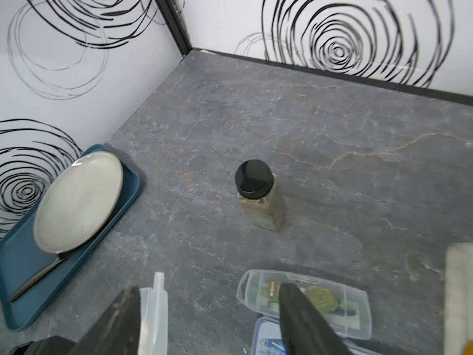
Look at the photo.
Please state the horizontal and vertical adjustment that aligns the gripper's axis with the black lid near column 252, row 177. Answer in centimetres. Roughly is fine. right: 5cm and down: 6cm
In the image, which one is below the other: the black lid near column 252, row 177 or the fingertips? the fingertips
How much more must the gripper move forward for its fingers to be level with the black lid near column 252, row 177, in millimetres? 174mm
